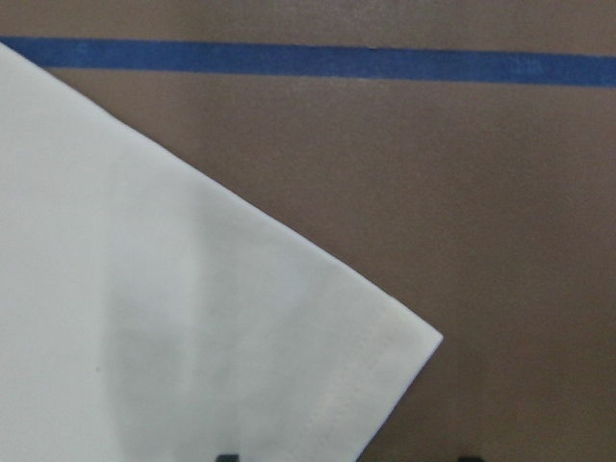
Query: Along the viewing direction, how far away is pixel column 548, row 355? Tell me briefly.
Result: Depth: 14.3 cm.
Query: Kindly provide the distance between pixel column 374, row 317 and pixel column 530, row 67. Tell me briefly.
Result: Somewhere around 9.5 cm.
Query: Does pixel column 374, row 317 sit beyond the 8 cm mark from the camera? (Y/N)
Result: Y
